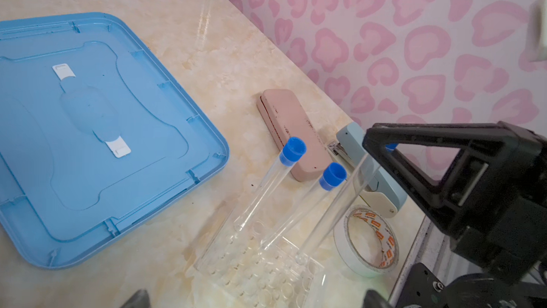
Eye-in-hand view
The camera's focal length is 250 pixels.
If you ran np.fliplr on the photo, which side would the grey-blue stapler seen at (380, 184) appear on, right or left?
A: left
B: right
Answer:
A
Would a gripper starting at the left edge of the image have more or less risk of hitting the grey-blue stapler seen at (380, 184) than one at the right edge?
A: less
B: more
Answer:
A
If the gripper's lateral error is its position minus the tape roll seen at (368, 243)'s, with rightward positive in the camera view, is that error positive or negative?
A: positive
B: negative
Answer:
B
